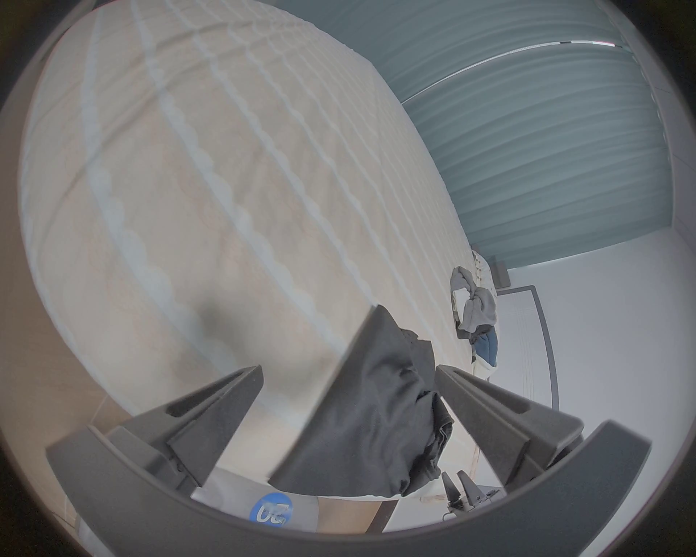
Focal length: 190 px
Estimate depth: the spot at pixel (204, 133). Give it in centimeters. Leave out the unit.
10.9
Estimate depth: the spot at pixel (415, 447). Give it in centimeters. Leave out the unit.
20.7
Estimate depth: the spot at pixel (217, 169). Give it in centimeters. Leave out the unit.
11.7
Estimate depth: the spot at pixel (302, 311). Give it in centimeters. Leave out the unit.
15.4
Estimate depth: the spot at pixel (231, 227). Give it in centimeters. Leave out the unit.
12.2
Estimate depth: the spot at pixel (381, 138). Give it in centimeters. Leave out the unit.
38.3
What depth would a depth sensor at the camera report for the spot at pixel (247, 283)? Give it in centimeters. Leave out the unit.
12.4
Taking depth into account, what's the distance between the spot at pixel (302, 311) and the spot at pixel (381, 138)? Give it in centimeters. Leave out the unit.
44.6
